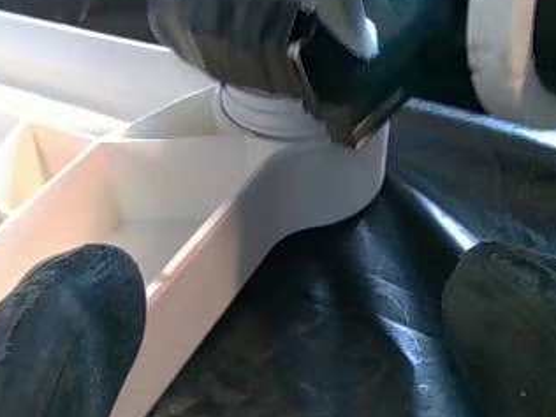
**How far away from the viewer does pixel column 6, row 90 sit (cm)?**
26.2 cm

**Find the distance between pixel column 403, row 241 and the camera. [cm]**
21.8 cm

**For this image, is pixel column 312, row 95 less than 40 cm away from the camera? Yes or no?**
yes

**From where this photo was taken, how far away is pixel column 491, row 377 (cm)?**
9.2 cm

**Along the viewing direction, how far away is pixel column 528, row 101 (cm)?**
14.7 cm

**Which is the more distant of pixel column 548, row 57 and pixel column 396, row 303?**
pixel column 396, row 303

